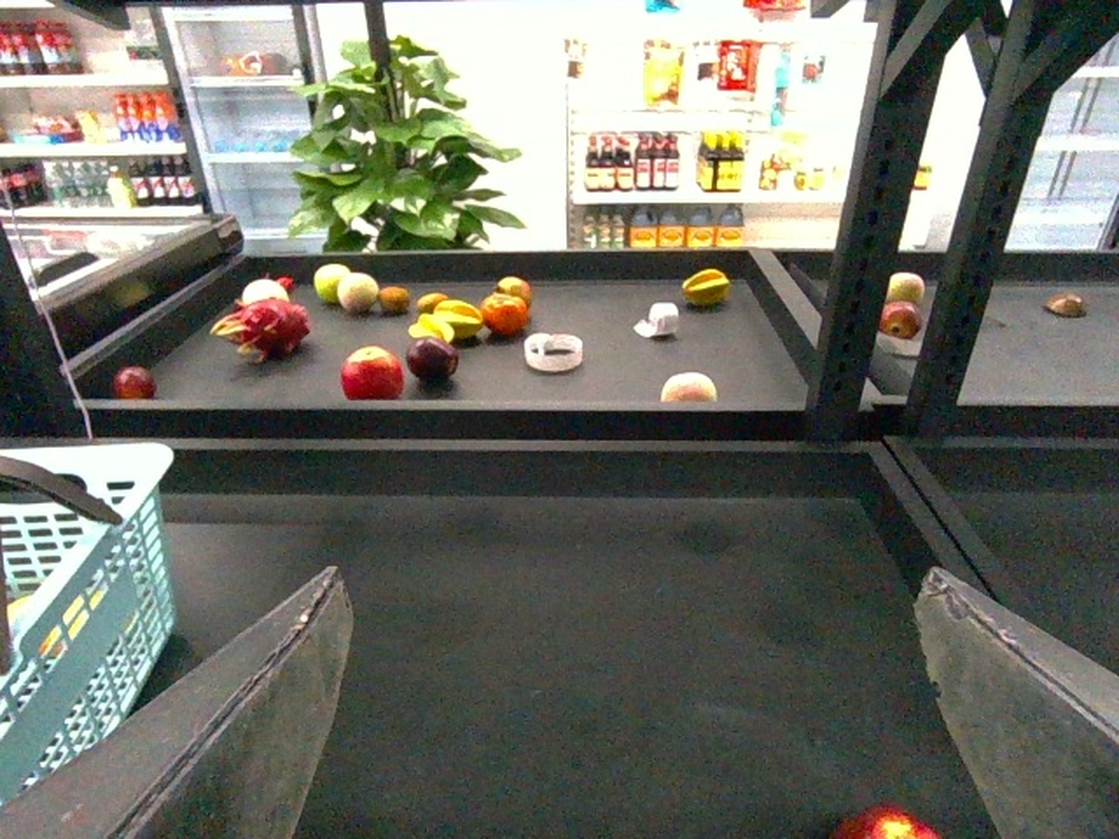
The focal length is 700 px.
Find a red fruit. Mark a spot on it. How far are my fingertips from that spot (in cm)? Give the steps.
Where the fingertips would meet: at (615, 583), depth: about 10.0 cm
Red fruit: at (270, 327), depth: about 126.2 cm
Forward = object depth - fingertip depth = 126.2 - 10.0 = 116.2 cm
Right of the fingertips: about -53.7 cm
Down from the fingertips: about -20.4 cm
Total distance = sqrt(forward^2 + right^2 + down^2) = sqrt(116.2^2 + (-53.7)^2 + (-20.4)^2) = 129.6 cm
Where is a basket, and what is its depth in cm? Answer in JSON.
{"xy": [91, 628], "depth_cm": 51.9}
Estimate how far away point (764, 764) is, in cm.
55.2
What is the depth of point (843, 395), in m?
0.834
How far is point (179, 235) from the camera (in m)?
1.482
